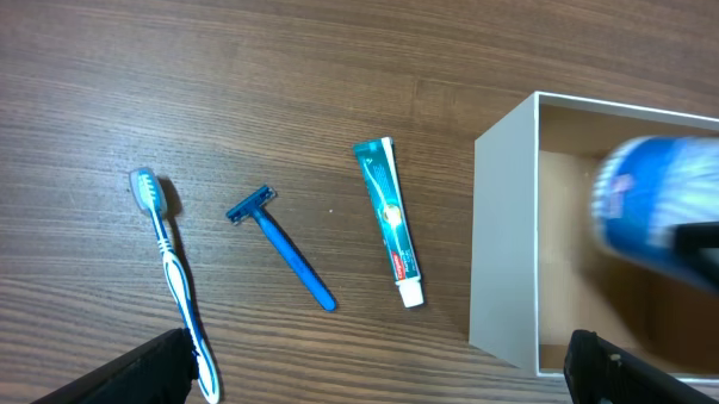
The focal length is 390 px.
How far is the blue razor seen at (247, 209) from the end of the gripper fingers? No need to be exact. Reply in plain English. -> Distance from the claw tips to the blue razor seen at (247, 209) is estimated at 24 centimeters.
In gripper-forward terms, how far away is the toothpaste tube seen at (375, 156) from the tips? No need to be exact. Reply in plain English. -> Along where the gripper points, the separation between its tips and the toothpaste tube is 25 centimeters.
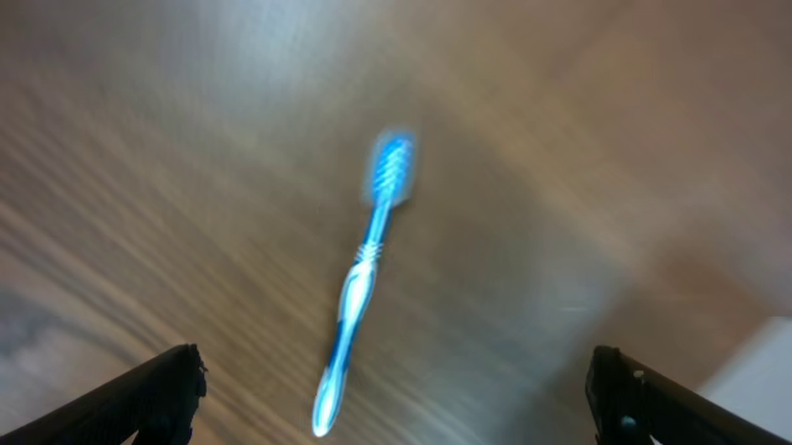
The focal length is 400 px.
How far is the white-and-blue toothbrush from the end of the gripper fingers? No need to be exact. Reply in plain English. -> Distance from the claw tips to the white-and-blue toothbrush is estimated at 12 centimeters.
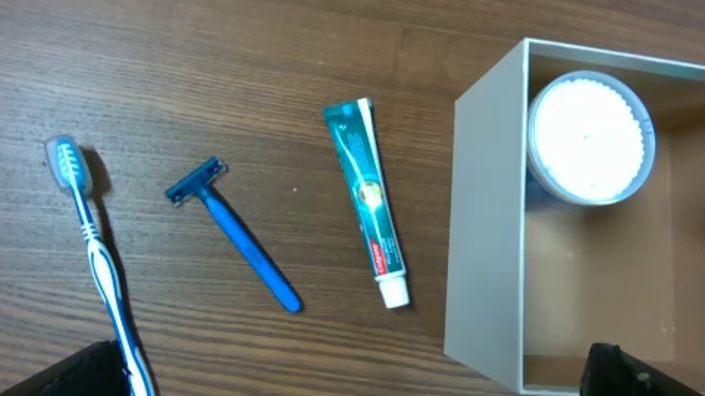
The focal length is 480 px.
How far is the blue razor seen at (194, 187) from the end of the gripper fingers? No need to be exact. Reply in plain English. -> Distance from the claw tips to the blue razor seen at (194, 187) is estimated at 24 centimeters.
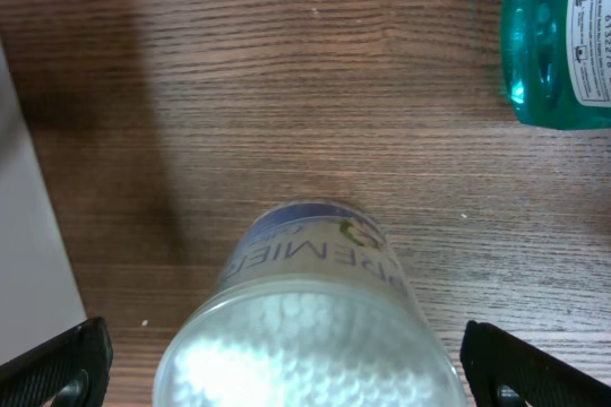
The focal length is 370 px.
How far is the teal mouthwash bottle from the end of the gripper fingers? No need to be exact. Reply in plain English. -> Distance from the claw tips to the teal mouthwash bottle is estimated at 11 centimeters.
